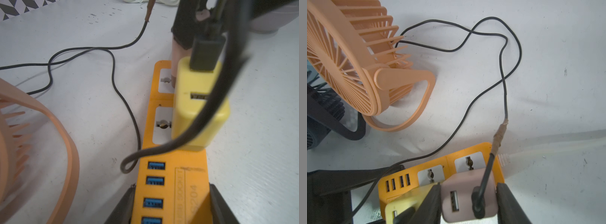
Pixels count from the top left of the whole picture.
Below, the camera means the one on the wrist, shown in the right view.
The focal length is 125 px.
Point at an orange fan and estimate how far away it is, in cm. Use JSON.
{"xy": [337, 52], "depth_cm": 11.7}
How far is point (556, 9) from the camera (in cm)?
20.3
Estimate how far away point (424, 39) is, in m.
0.24
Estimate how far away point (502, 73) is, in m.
0.20
